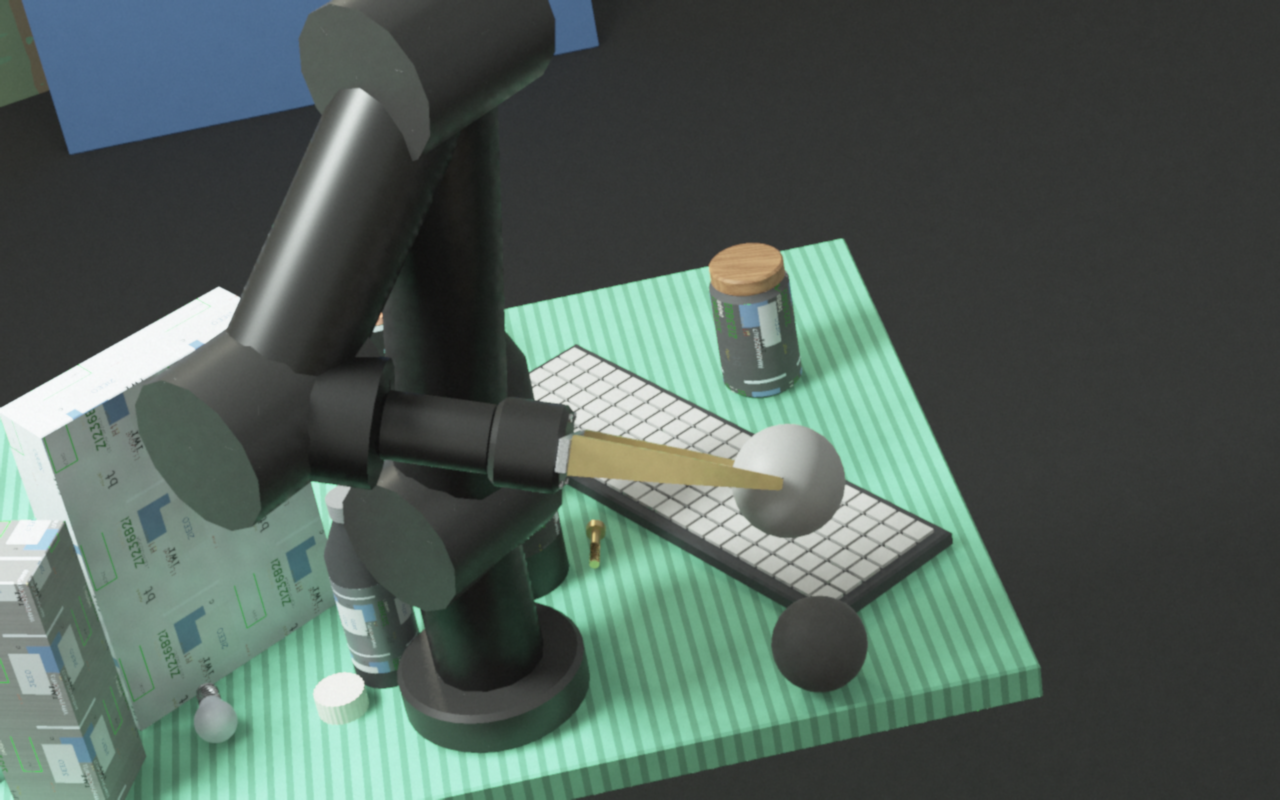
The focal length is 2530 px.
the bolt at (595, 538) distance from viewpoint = 6.3 feet
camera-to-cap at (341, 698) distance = 5.9 feet
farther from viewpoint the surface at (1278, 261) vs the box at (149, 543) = the surface at (1278, 261)
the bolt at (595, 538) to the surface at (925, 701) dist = 1.0 feet
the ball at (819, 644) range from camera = 5.6 feet
